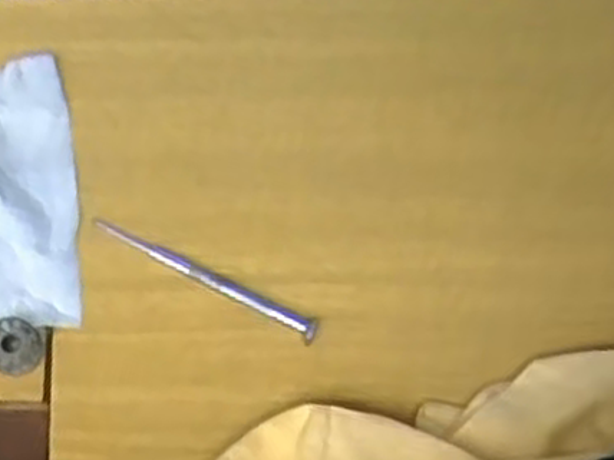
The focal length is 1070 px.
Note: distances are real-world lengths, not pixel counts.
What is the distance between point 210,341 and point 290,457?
0.190 feet

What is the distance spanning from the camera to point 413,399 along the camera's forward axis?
40.4 cm

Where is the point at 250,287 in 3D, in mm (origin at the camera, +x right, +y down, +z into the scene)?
(-22, 22, 416)

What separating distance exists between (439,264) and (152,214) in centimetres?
11.4

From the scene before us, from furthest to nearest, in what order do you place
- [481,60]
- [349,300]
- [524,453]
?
[481,60] → [349,300] → [524,453]

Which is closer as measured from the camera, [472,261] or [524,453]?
[524,453]

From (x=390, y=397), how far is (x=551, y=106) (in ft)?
0.46

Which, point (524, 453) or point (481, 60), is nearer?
point (524, 453)

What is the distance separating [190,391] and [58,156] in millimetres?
109

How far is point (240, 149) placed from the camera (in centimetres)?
43.7

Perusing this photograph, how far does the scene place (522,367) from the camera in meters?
0.41

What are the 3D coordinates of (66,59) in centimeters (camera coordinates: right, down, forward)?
(-10.0, -7.0, 44.0)

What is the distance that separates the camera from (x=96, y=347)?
40.7cm

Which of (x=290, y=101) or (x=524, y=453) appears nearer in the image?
(x=524, y=453)

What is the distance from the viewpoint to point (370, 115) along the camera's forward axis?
1.466 ft

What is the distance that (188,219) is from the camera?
1.388 feet

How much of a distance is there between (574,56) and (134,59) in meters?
0.18

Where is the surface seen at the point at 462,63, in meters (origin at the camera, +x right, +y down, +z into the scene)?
(0.063, -0.069, 0.457)

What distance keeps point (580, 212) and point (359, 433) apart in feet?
0.43

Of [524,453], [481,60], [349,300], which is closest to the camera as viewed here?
[524,453]

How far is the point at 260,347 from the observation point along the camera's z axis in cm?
41.0

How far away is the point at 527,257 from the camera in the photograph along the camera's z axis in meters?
0.42

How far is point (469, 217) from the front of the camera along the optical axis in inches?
16.90
